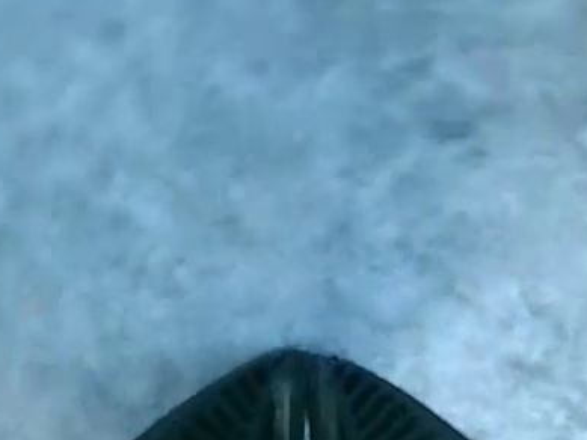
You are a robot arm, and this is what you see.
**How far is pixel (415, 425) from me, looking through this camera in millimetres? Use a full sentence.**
From the viewpoint of this photo, pixel (415, 425) is 99 mm away.

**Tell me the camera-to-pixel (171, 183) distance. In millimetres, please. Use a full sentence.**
The distance from the camera to pixel (171, 183) is 107 mm.

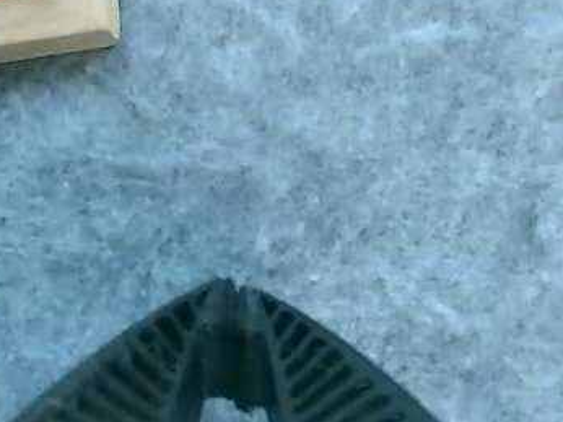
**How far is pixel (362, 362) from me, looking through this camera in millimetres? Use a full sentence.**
From the viewpoint of this photo, pixel (362, 362) is 106 mm away.

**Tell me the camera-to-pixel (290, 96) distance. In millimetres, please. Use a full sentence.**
The distance from the camera to pixel (290, 96) is 136 mm.

